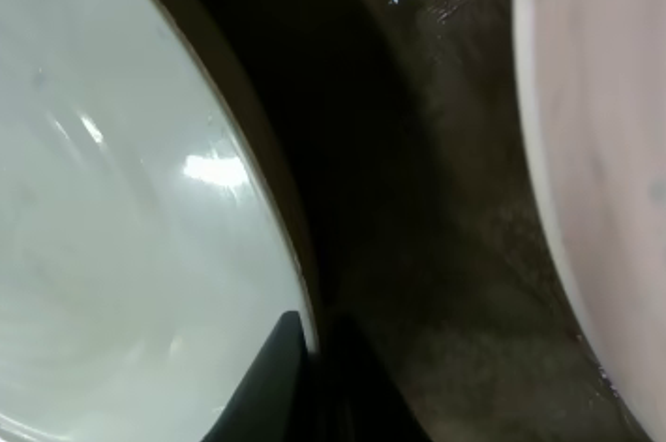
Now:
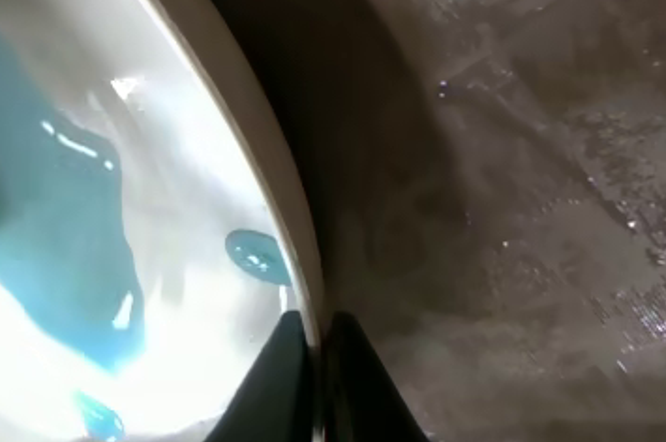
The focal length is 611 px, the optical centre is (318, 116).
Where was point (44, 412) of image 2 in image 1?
out of view
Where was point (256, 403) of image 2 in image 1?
on the gripper
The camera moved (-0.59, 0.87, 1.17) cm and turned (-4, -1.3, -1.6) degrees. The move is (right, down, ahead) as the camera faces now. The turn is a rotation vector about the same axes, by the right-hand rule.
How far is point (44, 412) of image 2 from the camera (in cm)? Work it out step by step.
In image 1: out of view, so can't triangulate
Depth by eye ≈ 15.6 cm
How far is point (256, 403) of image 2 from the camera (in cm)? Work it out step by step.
In image 1: it moves with the camera, so can't triangulate
Depth by eye ≈ 6.4 cm
